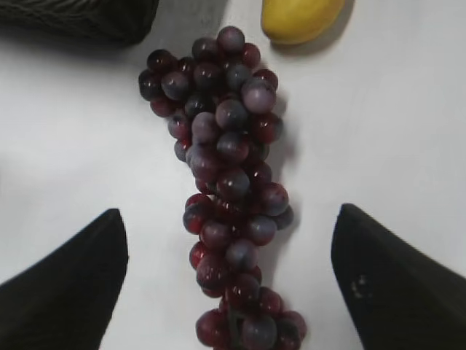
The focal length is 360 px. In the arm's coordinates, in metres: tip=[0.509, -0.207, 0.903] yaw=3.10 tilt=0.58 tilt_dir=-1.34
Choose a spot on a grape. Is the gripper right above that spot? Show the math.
Grape: at (226, 183)
Where the gripper would land: (254, 224)
Error right in the image ≈ -0.013 m
Error up in the image ≈ 0.023 m
Image right, in the arm's axes = (cos(yaw), sin(yaw)) = (cos(3.10), sin(3.10)) = (-0.999, 0.042)
Image up, in the arm's axes = (-sin(yaw), cos(yaw)) = (-0.042, -0.999)
Move = error right · image right + error up · image up = -0.013 · (-0.999, 0.042) + 0.023 · (-0.042, -0.999) = (0.012, -0.024) m
Goal = tip + move = (0.509, -0.207) + (0.012, -0.024) = (0.521, -0.231) m
Distance to move = √(0.012² + (-0.024)²) = 0.027 m
Lined up (within 0.02 m)? 0.027 ≥ 0.02, so no
